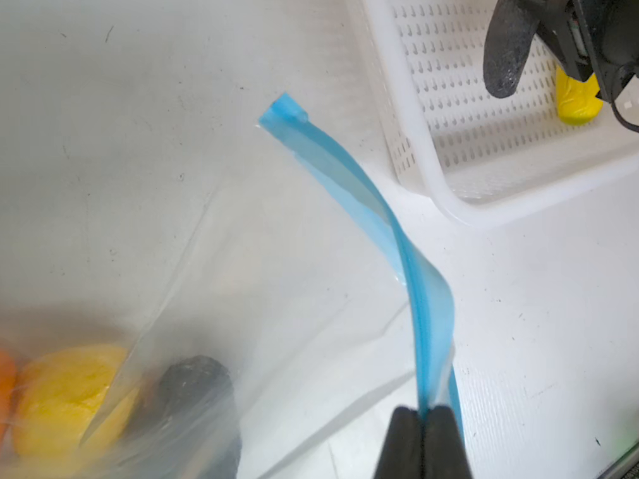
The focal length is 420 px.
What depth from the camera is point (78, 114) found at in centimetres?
28.4

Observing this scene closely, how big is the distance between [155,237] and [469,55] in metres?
0.289

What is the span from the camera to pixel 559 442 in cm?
35.5

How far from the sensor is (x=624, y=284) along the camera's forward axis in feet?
1.301

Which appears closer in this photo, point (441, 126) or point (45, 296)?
point (45, 296)

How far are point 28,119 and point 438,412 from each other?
28.0 cm

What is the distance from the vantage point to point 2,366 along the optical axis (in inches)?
10.34

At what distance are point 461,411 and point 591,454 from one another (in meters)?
0.154

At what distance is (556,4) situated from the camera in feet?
0.717

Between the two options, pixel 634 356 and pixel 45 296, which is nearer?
pixel 45 296

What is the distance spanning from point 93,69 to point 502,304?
13.19 inches

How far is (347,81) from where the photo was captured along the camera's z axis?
13.06 inches

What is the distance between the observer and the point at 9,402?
0.842 feet

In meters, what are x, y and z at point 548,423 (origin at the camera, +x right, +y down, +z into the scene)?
(0.202, 0.153, 0.354)

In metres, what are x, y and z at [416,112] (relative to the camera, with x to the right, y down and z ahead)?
(0.055, -0.067, 0.229)

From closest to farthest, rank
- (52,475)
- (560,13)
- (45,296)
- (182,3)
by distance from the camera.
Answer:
(560,13)
(52,475)
(45,296)
(182,3)

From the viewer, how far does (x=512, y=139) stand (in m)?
0.369

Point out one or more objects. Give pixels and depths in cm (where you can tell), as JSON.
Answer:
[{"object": "light-blue zipper", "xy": [382, 218]}, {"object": "yellow lemon", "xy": [71, 397], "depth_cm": 25.6}]
